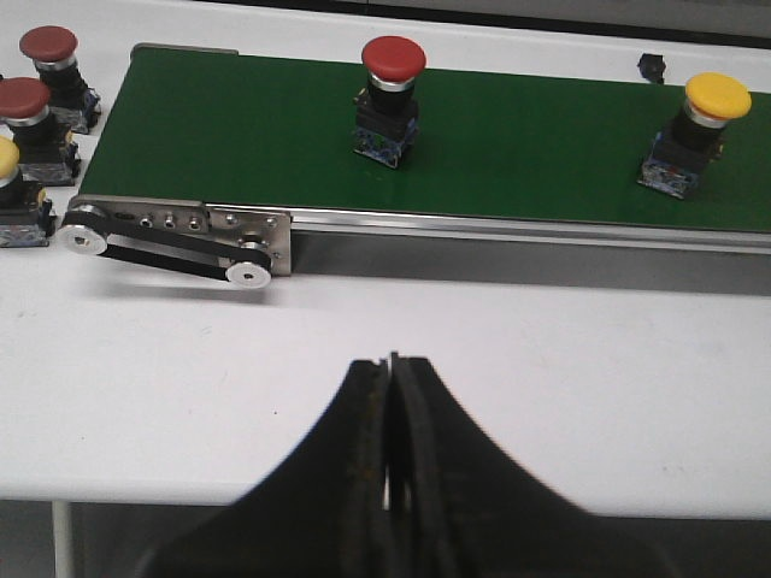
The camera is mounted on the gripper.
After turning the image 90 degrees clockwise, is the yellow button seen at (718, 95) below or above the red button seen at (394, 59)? below
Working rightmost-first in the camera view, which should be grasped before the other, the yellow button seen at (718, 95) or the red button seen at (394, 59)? the yellow button
